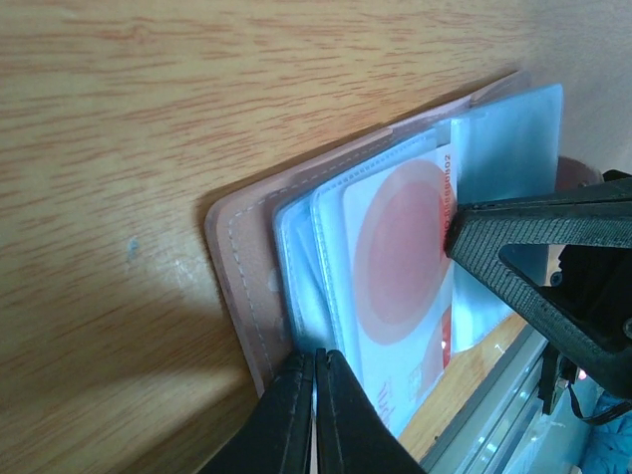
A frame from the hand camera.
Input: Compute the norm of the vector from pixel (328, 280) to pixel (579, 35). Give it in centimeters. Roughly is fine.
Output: 22 centimeters
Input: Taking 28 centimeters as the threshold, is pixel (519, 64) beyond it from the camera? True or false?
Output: false
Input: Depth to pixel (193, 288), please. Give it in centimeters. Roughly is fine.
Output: 7 centimeters
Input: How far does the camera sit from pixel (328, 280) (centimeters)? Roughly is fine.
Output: 9 centimeters
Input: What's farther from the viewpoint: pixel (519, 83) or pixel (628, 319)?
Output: pixel (519, 83)
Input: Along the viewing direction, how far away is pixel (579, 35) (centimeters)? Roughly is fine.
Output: 21 centimeters
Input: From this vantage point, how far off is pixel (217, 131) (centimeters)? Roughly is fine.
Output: 7 centimeters
